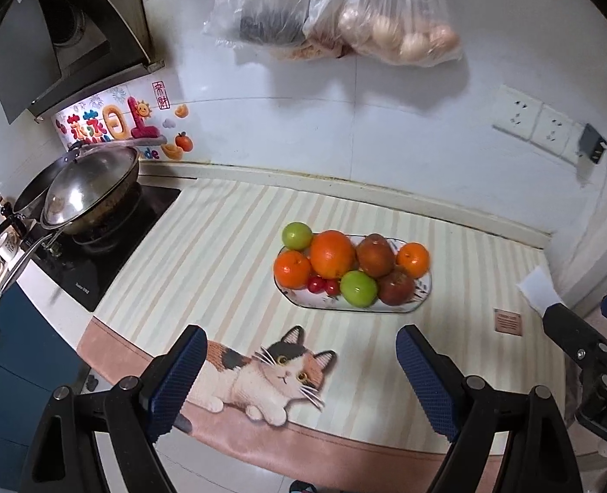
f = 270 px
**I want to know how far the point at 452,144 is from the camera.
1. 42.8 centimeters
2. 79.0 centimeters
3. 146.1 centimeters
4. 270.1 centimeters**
1. 42.8 centimeters

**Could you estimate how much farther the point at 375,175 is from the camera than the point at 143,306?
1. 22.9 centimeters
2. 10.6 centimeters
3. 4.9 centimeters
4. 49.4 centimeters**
2. 10.6 centimeters

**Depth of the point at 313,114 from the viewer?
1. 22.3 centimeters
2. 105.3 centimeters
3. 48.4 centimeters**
3. 48.4 centimeters

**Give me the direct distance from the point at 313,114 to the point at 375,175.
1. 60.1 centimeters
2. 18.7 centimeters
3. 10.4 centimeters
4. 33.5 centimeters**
2. 18.7 centimeters

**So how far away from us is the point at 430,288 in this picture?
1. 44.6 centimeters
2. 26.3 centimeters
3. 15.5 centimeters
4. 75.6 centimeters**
1. 44.6 centimeters

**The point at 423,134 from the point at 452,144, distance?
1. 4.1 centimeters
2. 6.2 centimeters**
2. 6.2 centimeters

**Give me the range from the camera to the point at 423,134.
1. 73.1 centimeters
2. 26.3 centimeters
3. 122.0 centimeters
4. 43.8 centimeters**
4. 43.8 centimeters

